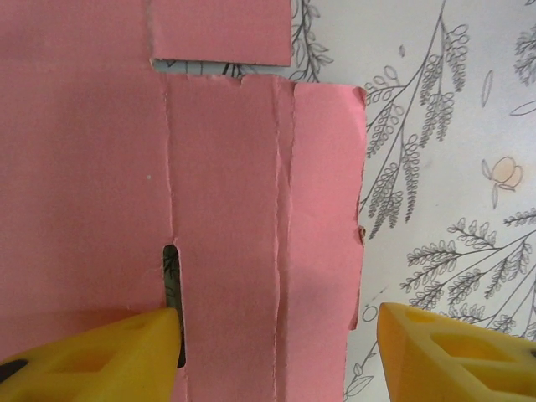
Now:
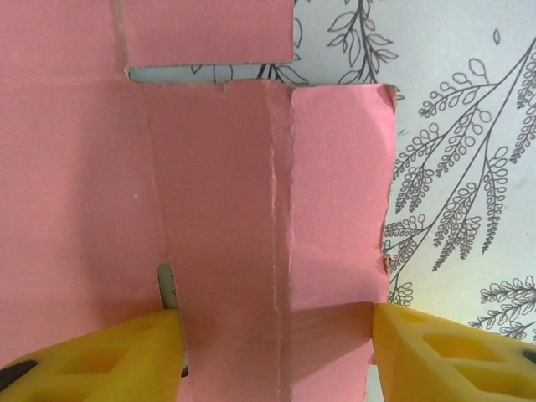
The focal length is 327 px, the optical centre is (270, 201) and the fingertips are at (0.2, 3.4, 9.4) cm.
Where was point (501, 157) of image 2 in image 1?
[413, 142]
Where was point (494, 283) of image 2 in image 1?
[417, 248]
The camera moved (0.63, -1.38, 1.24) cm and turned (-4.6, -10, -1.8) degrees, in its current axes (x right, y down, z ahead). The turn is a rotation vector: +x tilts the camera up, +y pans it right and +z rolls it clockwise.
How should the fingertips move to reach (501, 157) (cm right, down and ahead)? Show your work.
Match in image 1: (413, 142)
Lens distortion: small
Corrected for the turn = (413, 142) rotated by (4.6, 10, 1.8) degrees = (494, 113)
Parallax in y = 113 - 157 = -44 px
Pixels from centre = 113 - 201 = -88 px
Depth = (focal length × move down - pixels from centre × move ahead) / parallax = (327 × (-1.38) - (-88) × 1.24) / (-44) = (-451.26 - (-109.12)) / (-44) = -342.14 / (-44) = 7.8 cm
Right of the camera = (x - centre x) × depth / focal length = (501 - 270) × 7.8 / 327 = 5.5 cm
Down from the camera = (y - centre y) × depth / focal length = (157 - 201) × 7.8 / 327 = -1.0 cm
From the fingertips = (right, down, depth) - fingertips = (5.5, -1.0, 7.8) - (0.2, 3.4, 9.4) = (5.3, -4.4, -1.6) cm
Between the fingers? no
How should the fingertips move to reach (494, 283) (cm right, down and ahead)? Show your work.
Match in image 1: (417, 248)
Lens distortion: small
Corrected for the turn = (417, 248) rotated by (4.6, 10, 1.8) degrees = (489, 231)
Parallax in y = 231 - 283 = -52 px
Pixels from centre = 231 - 201 = 30 px
Depth = (focal length × move down - pixels from centre × move ahead) / parallax = (327 × (-1.38) - 30 × 1.24) / (-52) = (-451.26 - 37.2) / (-52) = -488.46 / (-52) = 9.4 cm
Right of the camera = (x - centre x) × depth / focal length = (494 - 270) × 9.4 / 327 = 6.4 cm
Down from the camera = (y - centre y) × depth / focal length = (283 - 201) × 9.4 / 327 = 2.4 cm
From the fingertips = (right, down, depth) - fingertips = (6.4, 2.4, 9.4) - (0.2, 3.4, 9.4) = (6.2, -1.0, 0.0) cm
Between the fingers? no
